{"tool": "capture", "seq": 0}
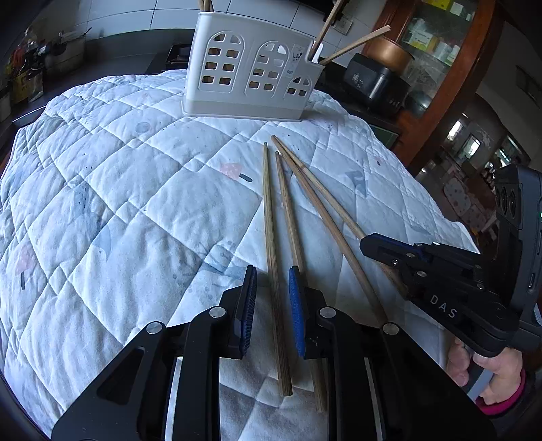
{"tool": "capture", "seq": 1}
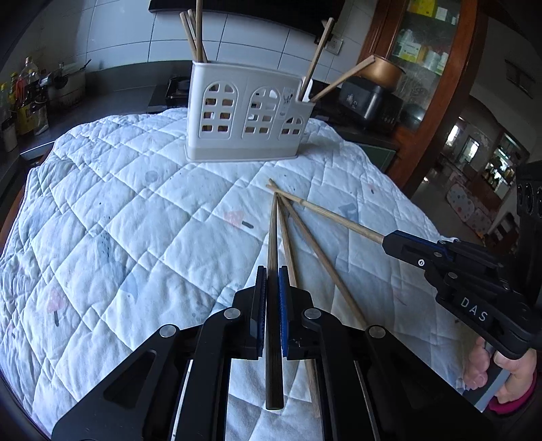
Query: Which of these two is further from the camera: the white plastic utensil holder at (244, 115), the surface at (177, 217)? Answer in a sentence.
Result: It's the white plastic utensil holder at (244, 115).
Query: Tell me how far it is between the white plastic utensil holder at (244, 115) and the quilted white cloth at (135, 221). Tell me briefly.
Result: Straight line: 7.6 inches.
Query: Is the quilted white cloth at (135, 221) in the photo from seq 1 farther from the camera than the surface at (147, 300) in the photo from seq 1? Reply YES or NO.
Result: YES
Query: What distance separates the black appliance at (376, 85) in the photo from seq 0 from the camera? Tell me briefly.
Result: 27.7 inches.
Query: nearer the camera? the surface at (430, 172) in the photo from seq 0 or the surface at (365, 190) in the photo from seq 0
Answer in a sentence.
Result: The surface at (365, 190) in the photo from seq 0 is closer.
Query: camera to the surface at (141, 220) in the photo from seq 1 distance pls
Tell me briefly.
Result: 7.3 inches.
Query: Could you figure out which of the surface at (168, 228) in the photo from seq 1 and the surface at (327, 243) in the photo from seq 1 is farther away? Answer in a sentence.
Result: My answer is the surface at (327, 243) in the photo from seq 1.
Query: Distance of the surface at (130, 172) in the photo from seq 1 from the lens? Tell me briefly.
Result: 9.1 inches.
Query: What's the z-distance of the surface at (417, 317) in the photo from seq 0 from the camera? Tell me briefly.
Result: Around 5.9 inches.
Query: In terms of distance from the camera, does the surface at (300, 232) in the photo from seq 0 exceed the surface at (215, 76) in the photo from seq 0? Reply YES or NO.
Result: NO
